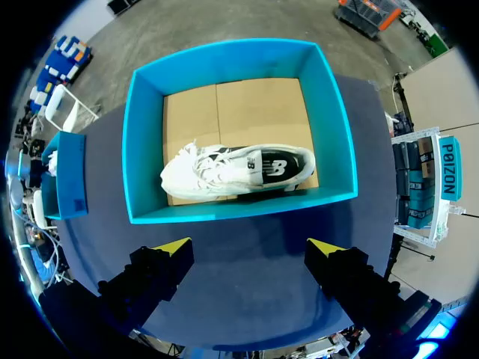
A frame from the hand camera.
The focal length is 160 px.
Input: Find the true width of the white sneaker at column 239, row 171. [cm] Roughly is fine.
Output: Approximately 8 centimetres.
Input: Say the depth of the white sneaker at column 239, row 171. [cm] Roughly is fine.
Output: Approximately 24 centimetres.
